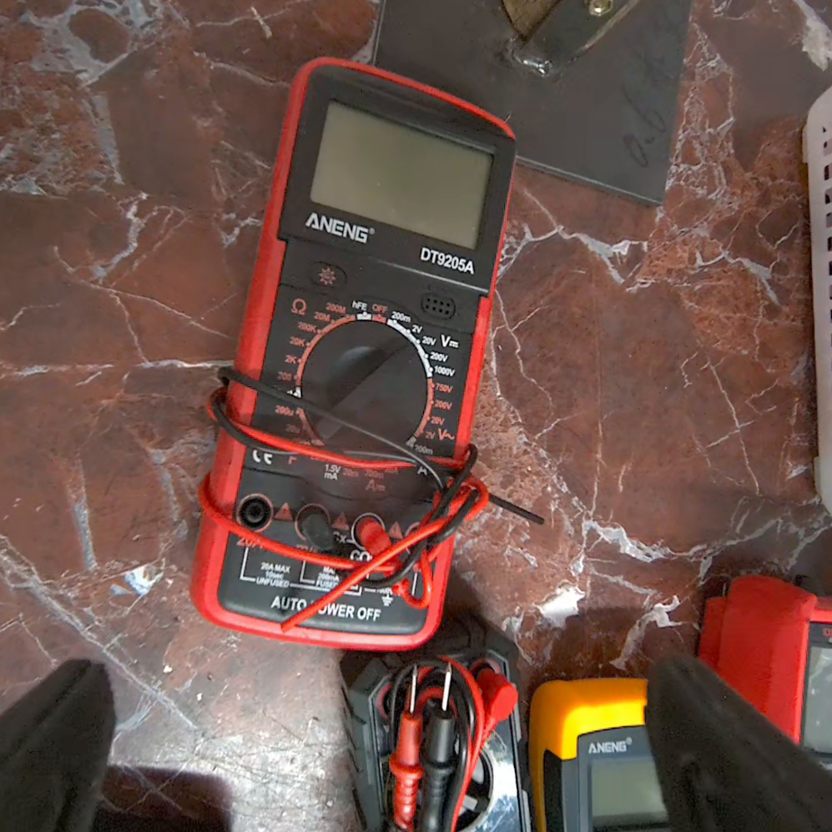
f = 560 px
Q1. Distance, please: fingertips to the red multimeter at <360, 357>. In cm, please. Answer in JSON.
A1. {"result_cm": 11.0}

